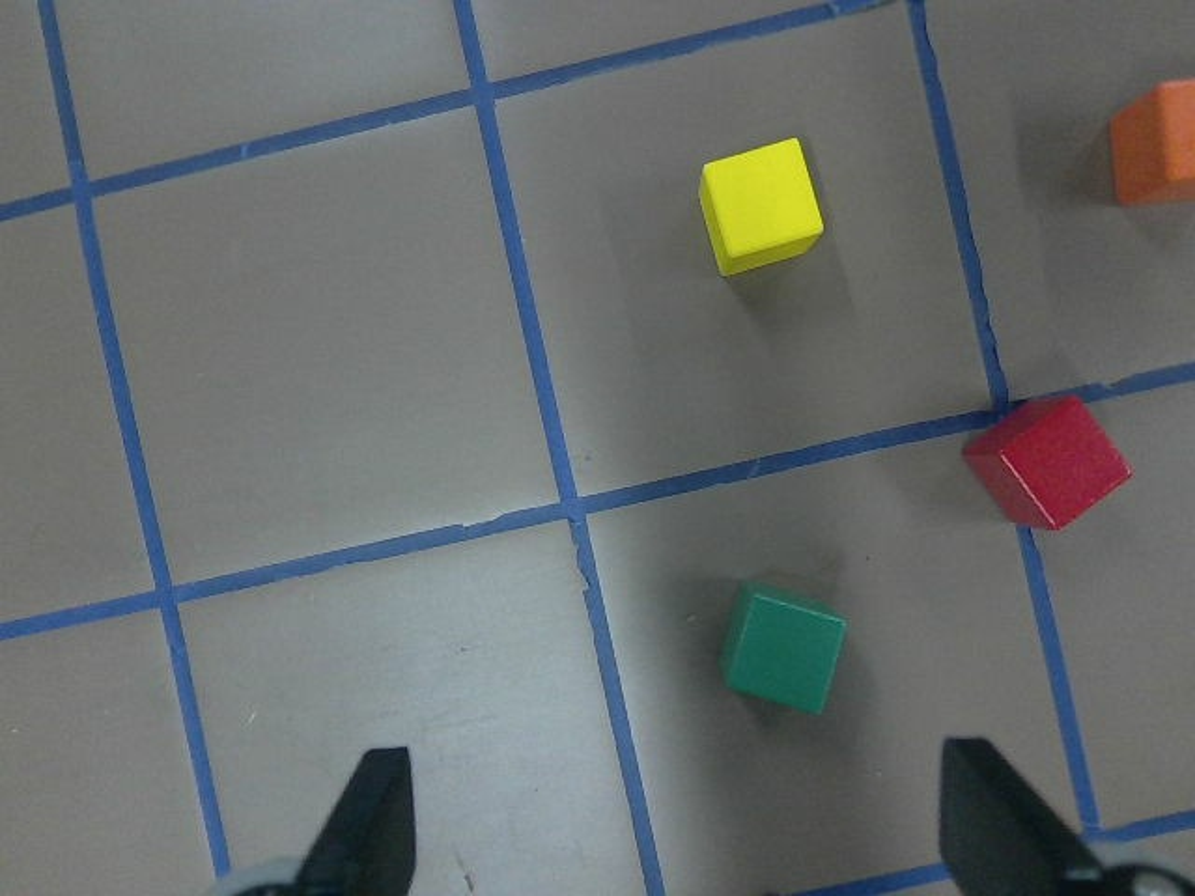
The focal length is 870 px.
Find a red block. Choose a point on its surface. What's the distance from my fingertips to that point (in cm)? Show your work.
Where the fingertips would meet: at (669, 761), depth ≈ 16.0 cm
Red block: at (1048, 462), depth ≈ 42.2 cm
Forward = object depth - fingertip depth = 42.2 - 16.0 = 26.2 cm
Right of the fingertips ≈ 20.5 cm
Down from the fingertips ≈ -5.2 cm
Straight-line distance = √(forward² + right² + down²) = √(26.2² + 20.5² + (-5.2)²) = 33.7 cm
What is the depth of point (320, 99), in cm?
48.7
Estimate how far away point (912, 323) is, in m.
0.473
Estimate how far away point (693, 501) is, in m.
0.478
